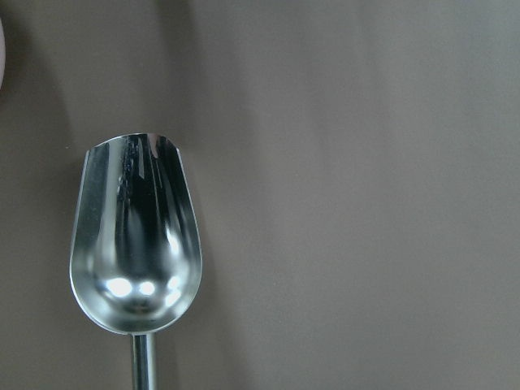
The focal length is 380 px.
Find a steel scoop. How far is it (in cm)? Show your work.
Location: (134, 236)
Endpoints: (70, 261), (201, 261)
Size in the image = 201 - 70 = 131 px
Real size ≈ 9.6 cm
Depth = focal length * real size / size in the image = 380 * 9.6 / 131 = 27.8 cm
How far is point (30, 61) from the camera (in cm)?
28.9
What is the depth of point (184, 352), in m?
0.324
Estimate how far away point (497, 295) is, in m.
0.317
